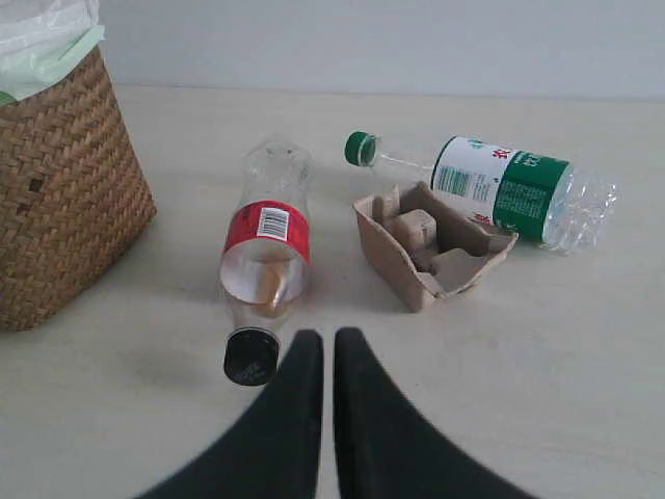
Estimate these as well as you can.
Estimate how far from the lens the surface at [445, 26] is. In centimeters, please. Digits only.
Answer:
59.6
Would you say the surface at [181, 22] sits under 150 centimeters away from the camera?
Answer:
Yes.
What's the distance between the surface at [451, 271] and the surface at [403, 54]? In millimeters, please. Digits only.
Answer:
387
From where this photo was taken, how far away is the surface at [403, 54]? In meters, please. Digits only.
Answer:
0.630
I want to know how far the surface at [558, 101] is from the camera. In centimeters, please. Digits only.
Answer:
60.8
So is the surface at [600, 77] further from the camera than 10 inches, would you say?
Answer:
Yes.
